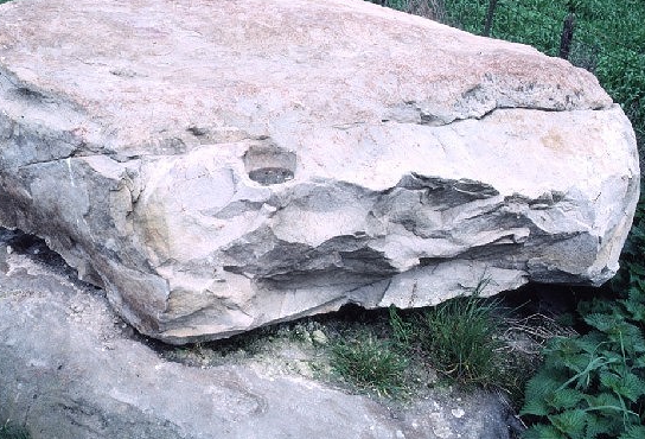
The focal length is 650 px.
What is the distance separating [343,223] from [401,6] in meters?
5.60

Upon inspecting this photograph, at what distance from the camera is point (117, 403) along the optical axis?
250cm

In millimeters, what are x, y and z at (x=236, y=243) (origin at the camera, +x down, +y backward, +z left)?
(94, -2511, 334)

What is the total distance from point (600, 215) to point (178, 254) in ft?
6.16

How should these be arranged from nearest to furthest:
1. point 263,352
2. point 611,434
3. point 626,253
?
point 611,434
point 263,352
point 626,253

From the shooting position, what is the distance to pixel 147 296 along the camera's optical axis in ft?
8.23

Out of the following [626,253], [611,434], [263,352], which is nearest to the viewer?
[611,434]

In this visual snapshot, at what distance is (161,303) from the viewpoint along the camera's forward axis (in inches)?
97.4

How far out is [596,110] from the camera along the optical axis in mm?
3315

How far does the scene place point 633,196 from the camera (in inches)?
126

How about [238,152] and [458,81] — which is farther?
[458,81]

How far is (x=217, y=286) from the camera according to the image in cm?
253

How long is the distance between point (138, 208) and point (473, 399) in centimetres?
164

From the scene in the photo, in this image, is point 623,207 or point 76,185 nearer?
point 76,185

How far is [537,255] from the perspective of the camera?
10.2 feet

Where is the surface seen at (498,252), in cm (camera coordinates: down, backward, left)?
(15, -309, -82)

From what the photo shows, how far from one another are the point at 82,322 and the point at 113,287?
22 centimetres

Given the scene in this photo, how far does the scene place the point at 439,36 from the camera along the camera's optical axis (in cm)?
385

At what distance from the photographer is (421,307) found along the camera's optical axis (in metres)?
3.20

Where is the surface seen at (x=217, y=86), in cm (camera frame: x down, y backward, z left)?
(-59, -287, 47)

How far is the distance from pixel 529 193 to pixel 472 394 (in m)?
0.91

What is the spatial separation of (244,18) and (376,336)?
6.37 feet

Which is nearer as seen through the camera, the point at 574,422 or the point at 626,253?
the point at 574,422
